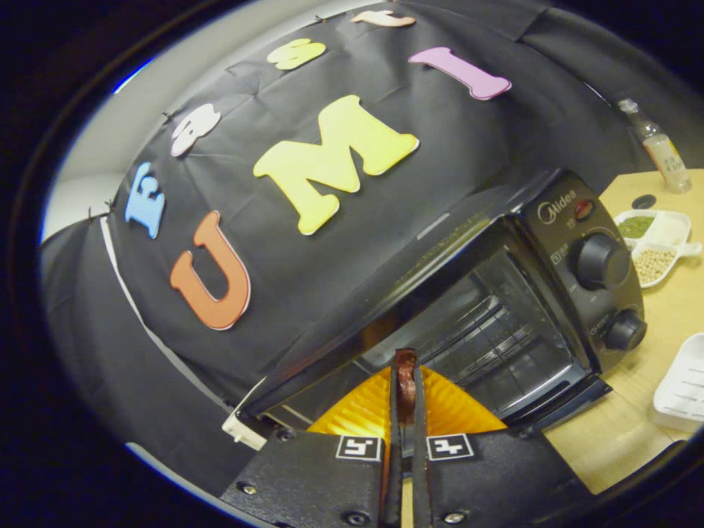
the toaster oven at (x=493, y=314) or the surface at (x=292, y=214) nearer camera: the toaster oven at (x=493, y=314)
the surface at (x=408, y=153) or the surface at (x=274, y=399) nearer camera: the surface at (x=274, y=399)
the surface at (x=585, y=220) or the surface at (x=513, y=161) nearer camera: the surface at (x=585, y=220)
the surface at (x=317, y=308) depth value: 548 mm
